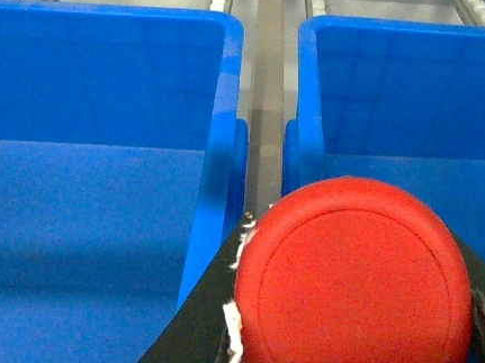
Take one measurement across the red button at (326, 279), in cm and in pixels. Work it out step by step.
Physical size ≈ 3.6 cm
Endpoints: (235, 279), (468, 279)
Apparent size = 468 - 235 = 233 px
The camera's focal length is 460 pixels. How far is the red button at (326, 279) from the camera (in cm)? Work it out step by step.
Depth = focal length × physical size / apparent size = 460 × 3.6 / 233 = 7.1 cm
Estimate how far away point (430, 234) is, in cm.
7.0
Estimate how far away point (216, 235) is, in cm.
22.7
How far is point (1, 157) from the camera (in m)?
0.443
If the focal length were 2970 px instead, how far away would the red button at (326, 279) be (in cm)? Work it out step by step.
Depth = focal length × physical size / apparent size = 2970 × 3.6 / 233 = 45.9 cm
